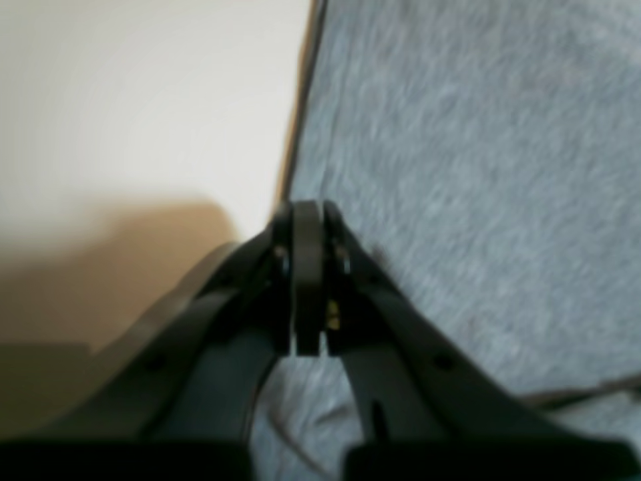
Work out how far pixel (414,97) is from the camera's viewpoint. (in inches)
It's roughly 6.3 inches from the lens.

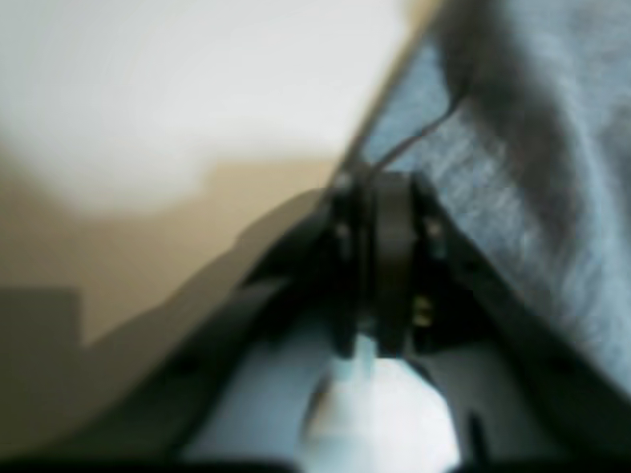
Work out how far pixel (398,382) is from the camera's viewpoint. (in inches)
It's roughly 4.7 inches from the lens.

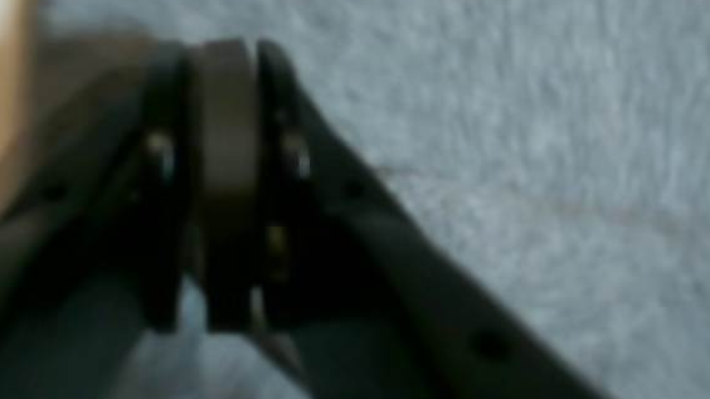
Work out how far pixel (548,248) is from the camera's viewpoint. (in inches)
It's roughly 6.2 inches from the lens.

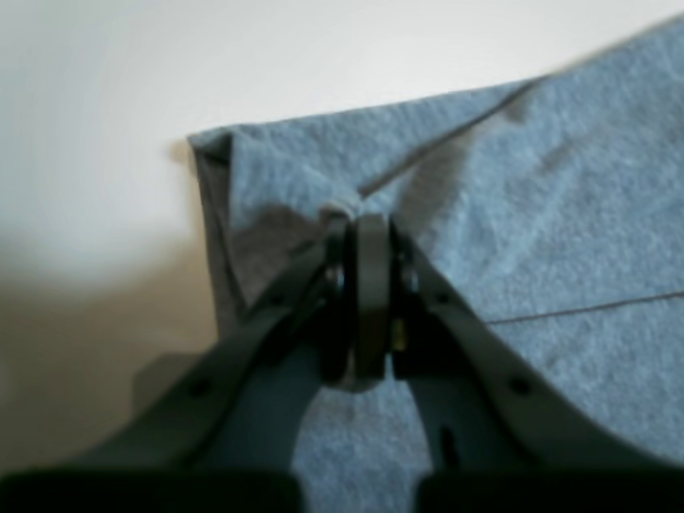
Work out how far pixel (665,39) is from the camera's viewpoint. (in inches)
It's roughly 6.5 inches from the lens.

